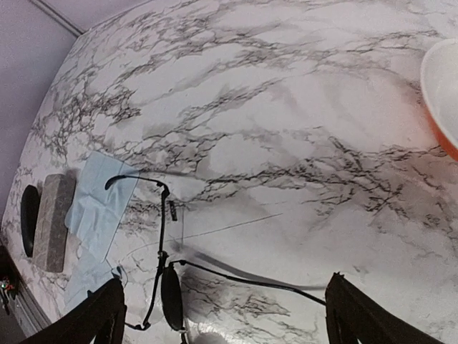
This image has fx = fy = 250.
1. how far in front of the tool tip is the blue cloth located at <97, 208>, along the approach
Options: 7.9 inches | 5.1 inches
7.9 inches
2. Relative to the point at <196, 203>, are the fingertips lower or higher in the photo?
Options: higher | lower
lower
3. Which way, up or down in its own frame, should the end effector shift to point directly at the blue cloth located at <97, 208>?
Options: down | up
down
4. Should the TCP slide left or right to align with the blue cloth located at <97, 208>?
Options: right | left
left
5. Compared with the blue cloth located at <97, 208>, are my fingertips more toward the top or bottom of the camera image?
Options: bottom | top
bottom
